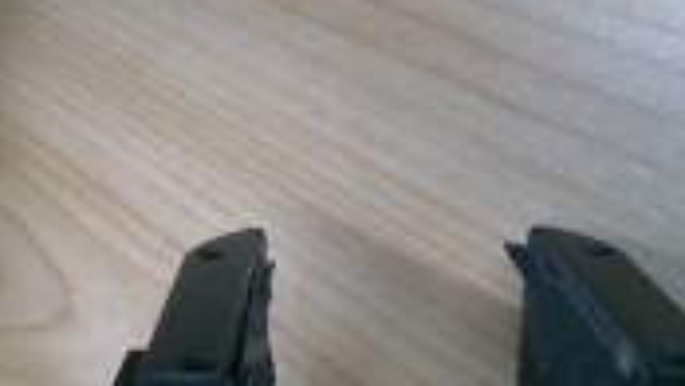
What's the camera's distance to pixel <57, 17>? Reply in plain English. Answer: The depth is 138mm.
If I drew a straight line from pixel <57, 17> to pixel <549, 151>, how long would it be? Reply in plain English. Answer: Looks like 80mm.
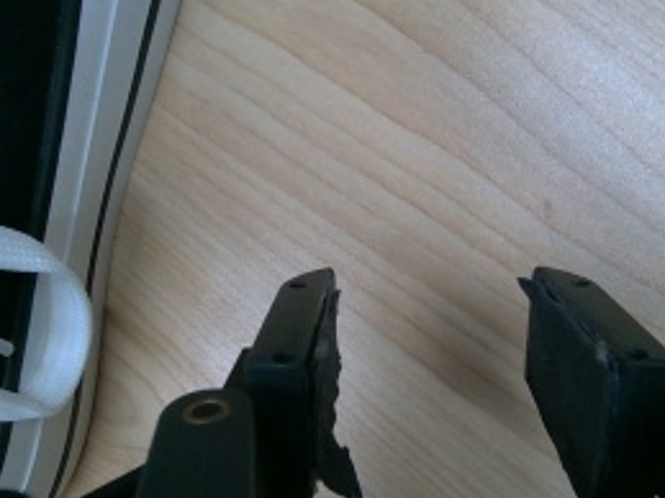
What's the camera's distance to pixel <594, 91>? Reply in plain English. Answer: The depth is 126mm.
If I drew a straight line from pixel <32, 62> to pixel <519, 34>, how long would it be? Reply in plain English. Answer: Looks like 104mm.
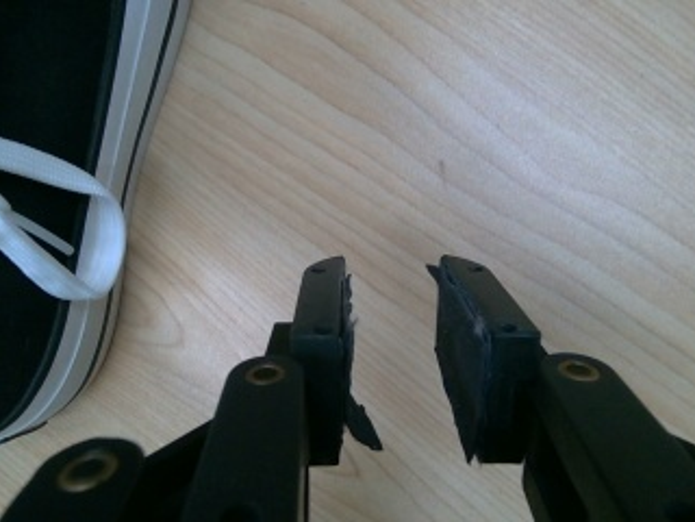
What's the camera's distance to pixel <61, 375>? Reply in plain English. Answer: The depth is 141mm.
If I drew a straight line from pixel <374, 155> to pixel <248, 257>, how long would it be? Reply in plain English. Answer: Looks like 57mm.
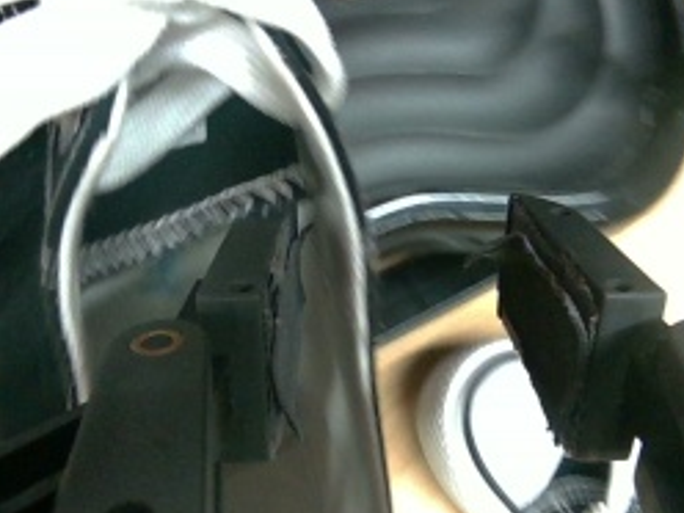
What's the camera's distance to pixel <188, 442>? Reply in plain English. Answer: The depth is 58mm.
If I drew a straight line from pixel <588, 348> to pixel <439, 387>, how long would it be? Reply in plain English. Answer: Looks like 166mm.
